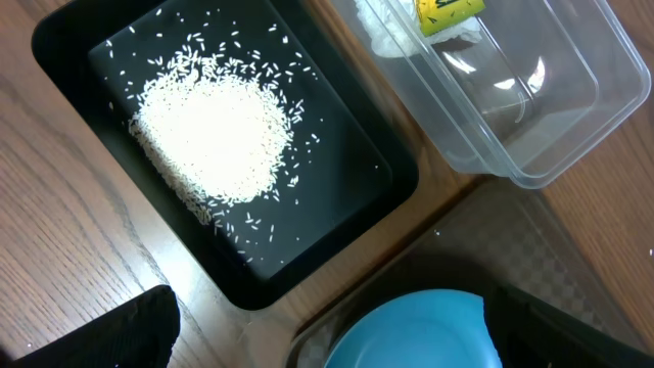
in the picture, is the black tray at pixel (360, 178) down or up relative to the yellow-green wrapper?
down

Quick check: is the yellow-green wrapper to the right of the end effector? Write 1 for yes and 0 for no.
1

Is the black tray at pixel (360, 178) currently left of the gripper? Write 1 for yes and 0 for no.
0

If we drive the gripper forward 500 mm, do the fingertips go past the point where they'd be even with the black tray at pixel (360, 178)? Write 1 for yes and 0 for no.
1

